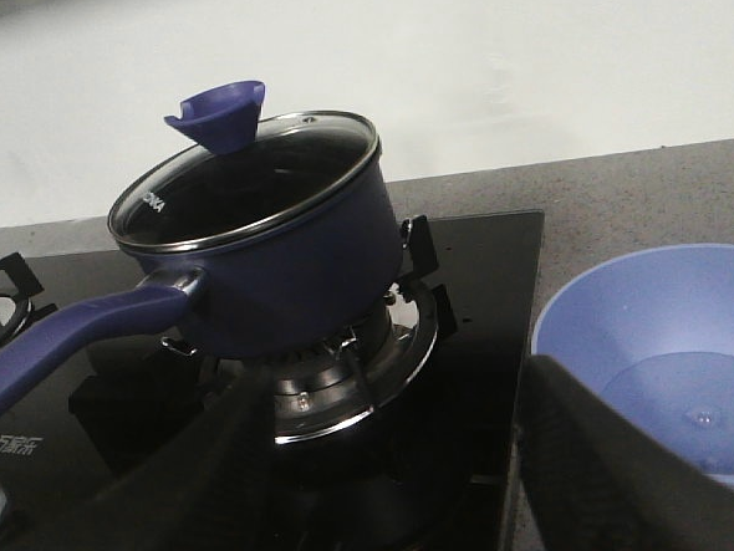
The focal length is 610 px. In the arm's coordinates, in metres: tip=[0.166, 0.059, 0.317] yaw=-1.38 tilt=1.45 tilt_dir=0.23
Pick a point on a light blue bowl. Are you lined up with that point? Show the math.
Light blue bowl: pixel (676, 332)
Spot straight below the gripper: below the picture
Error right in the picture ≈ 0.114 m
Error up in the picture ≈ 0.177 m
Picture right, in the arm's axes = (cos(yaw), sin(yaw)) = (cos(-1.38), sin(-1.38)) = (0.190, -0.982)
Picture up, in the arm's axes = (-sin(yaw), cos(yaw)) = (0.982, 0.190)
Move = error right × picture right + error up × picture up = 0.114 × (0.190, -0.982) + 0.177 × (0.982, 0.190) = (0.195, -0.078) m
Target = tip + move = (0.166, 0.059) + (0.195, -0.078) = (0.361, -0.019) m
Distance to move = √(0.195² + (-0.078)²) = 0.210 m
Lined up (within 0.02 m)? 0.210 ≥ 0.02, so no
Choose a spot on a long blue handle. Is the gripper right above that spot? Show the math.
Long blue handle: pixel (148, 309)
Spot straight below the gripper: below the picture
Error right in the picture ≈ -0.138 m
Error up in the picture ≈ 0.158 m
Picture right, in the arm's axes = (cos(yaw), sin(yaw)) = (cos(-1.38), sin(-1.38)) = (0.190, -0.982)
Picture up, in the arm's axes = (-sin(yaw), cos(yaw)) = (0.982, 0.190)
Move = error right × picture right + error up × picture up = -0.138 × (0.190, -0.982) + 0.158 × (0.982, 0.190) = (0.129, 0.166) m
Target = tip + move = (0.166, 0.059) + (0.129, 0.166) = (0.295, 0.225) m
Distance to move = √(0.129² + 0.166²) = 0.210 m
Lined up (within 0.02 m)? 0.210 ≥ 0.02, so no
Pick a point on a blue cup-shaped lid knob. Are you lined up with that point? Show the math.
Blue cup-shaped lid knob: pixel (217, 118)
Spot straight below the gripper: below the picture
Error right in the picture ≈ -0.105 m
Error up in the picture ≈ 0.263 m
Picture right, in the arm's axes = (cos(yaw), sin(yaw)) = (cos(-1.38), sin(-1.38)) = (0.190, -0.982)
Picture up, in the arm's axes = (-sin(yaw), cos(yaw)) = (0.982, 0.190)
Move = error right × picture right + error up × picture up = -0.105 × (0.190, -0.982) + 0.263 × (0.982, 0.190) = (0.238, 0.153) m
Target = tip + move = (0.166, 0.059) + (0.238, 0.153) = (0.404, 0.212) m
Distance to move = √(0.238² + 0.153²) = 0.283 m
Lined up (within 0.02 m)? 0.283 ≥ 0.02, so no
